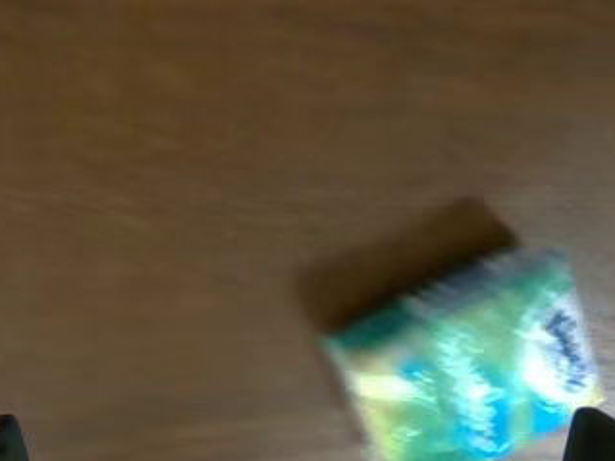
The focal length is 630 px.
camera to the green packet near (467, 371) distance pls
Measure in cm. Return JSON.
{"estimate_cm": 18.4}
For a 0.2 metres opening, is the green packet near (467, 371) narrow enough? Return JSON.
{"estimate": true}
